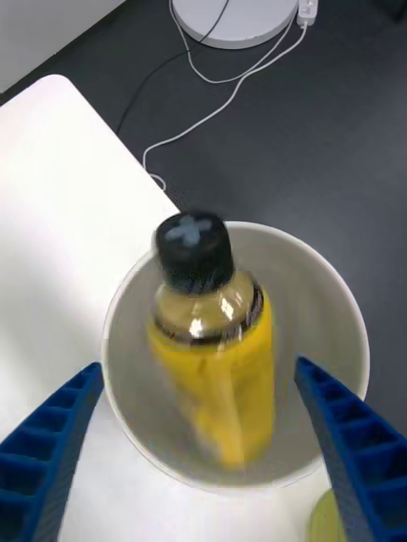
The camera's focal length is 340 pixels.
(1) Find the distance between point column 184, row 134 and the camera. Round it.
Solution: It's roughly 5 feet from the lens.
(2) Find the distance between point column 249, row 526 and point column 184, row 134. Round it.
Solution: roughly 4 feet
(3) As seen in the photo, which lies farther from the camera: point column 335, row 113 or point column 292, row 469?
Solution: Point column 335, row 113 is further away.
(4) Out of point column 345, row 26 and point column 249, row 526, which one is the farther away?
Solution: I'd go with point column 345, row 26.
(5) Estimate the true distance between point column 133, row 85 and point column 153, row 37. Round it.
Solution: Somewhere around 1 foot.
(6) Depth reading at point column 133, row 85? Round it.
Solution: Roughly 5 feet from the viewpoint.
